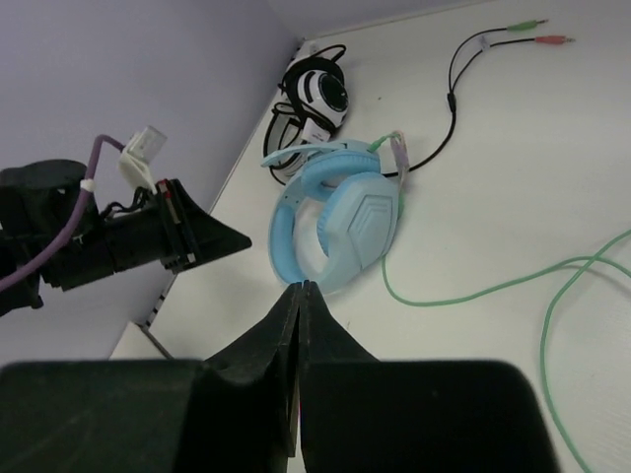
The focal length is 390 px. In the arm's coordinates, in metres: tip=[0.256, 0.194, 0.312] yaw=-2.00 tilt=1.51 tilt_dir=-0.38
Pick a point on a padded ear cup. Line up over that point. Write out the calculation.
Padded ear cup: pixel (340, 163)
Going straight down, the gripper lands at: (510, 412)
Gap right in the picture ≈ -0.094 m
Gap up in the picture ≈ 0.280 m
Picture right, in the arm's axes = (cos(yaw), sin(yaw)) = (cos(-2.00), sin(-2.00)) = (-0.416, -0.909)
Picture up, in the arm's axes = (-sin(yaw), cos(yaw)) = (0.909, -0.416)
Move = gap right * picture right + gap up * picture up = -0.094 * (-0.416, -0.909) + 0.280 * (0.909, -0.416) = (0.294, -0.031) m
Target = tip + move = (0.256, 0.194) + (0.294, -0.031) = (0.550, 0.163) m
Distance to move = sqrt(0.294^2 + (-0.031)^2) = 0.296 m
Lined up before the move (within 0.02 m)? 0.296 >= 0.02, so no
